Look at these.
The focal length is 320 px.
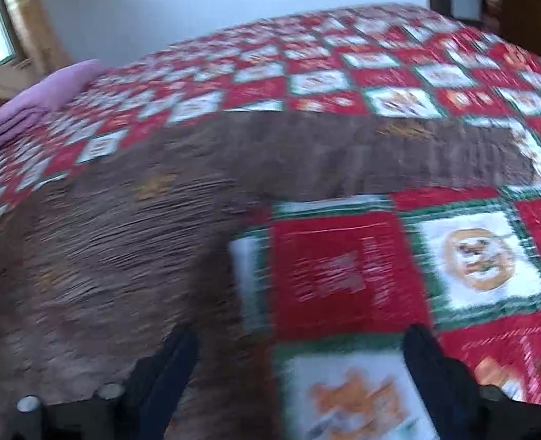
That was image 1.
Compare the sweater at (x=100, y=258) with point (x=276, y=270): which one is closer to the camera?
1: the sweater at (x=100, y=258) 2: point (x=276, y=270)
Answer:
2
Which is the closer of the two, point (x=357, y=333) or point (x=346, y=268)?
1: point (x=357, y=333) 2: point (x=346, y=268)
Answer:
1
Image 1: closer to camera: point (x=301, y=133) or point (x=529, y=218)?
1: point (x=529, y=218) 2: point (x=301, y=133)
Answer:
1
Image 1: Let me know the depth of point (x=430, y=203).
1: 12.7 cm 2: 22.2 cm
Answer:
2
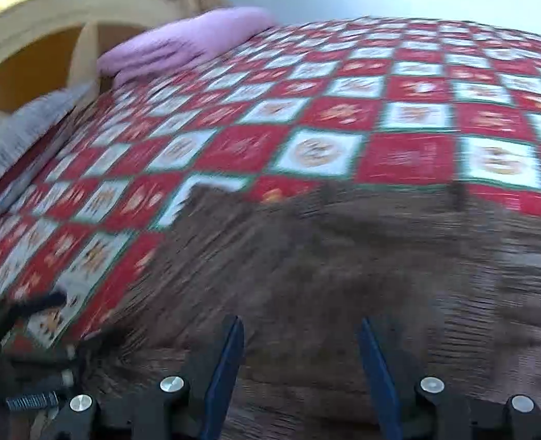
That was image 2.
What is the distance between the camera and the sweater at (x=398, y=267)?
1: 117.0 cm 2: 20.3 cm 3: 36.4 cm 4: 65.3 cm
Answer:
2
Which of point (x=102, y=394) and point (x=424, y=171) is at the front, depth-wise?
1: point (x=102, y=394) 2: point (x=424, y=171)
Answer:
1
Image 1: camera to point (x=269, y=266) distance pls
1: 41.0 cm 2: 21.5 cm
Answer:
2
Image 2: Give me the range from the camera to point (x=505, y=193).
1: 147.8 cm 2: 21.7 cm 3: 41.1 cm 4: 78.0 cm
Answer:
2
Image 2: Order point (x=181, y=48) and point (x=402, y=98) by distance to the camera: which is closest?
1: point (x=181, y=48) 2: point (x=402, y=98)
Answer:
2
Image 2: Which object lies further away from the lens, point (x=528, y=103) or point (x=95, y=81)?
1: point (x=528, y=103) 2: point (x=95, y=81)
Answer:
2
